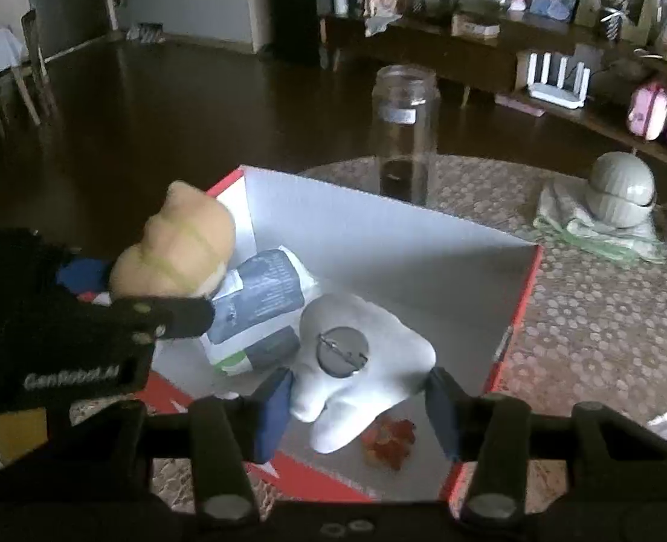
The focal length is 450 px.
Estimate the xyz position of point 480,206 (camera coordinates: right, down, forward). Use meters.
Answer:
(0.178, -0.078, 0.525)

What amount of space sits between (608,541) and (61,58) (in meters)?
5.569

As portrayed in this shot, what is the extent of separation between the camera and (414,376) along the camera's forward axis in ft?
0.443

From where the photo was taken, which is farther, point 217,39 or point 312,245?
point 217,39

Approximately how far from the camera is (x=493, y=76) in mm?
1703

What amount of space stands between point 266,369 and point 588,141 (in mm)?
1806

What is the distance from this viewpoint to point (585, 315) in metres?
0.385

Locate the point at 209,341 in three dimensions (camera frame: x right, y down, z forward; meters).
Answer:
(-0.098, 0.055, 0.345)

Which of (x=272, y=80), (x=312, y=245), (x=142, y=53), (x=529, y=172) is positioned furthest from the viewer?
(x=142, y=53)

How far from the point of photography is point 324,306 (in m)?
0.150

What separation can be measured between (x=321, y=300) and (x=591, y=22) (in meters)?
1.933

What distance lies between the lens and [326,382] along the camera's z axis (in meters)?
0.136

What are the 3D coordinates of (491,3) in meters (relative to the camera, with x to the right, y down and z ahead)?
(0.673, -1.178, 1.639)

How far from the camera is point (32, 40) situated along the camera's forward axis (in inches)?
85.84

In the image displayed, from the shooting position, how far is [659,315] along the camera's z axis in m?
0.372

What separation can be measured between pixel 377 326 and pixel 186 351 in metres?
0.287

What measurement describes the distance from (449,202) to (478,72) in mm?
1511

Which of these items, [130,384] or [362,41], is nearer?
[130,384]

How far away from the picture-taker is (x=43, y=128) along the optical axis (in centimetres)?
249.5

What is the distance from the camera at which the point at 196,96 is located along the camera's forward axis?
240.1 cm

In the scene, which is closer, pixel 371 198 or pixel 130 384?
pixel 130 384

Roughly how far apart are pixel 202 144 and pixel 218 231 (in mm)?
1881

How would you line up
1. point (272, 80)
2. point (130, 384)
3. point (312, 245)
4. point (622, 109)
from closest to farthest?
point (130, 384) < point (312, 245) < point (622, 109) < point (272, 80)
